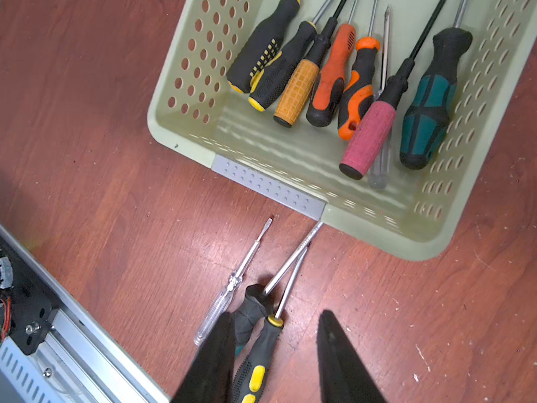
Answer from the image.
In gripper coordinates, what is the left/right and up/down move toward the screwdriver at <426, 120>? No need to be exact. 4 in to the right / 1 in up
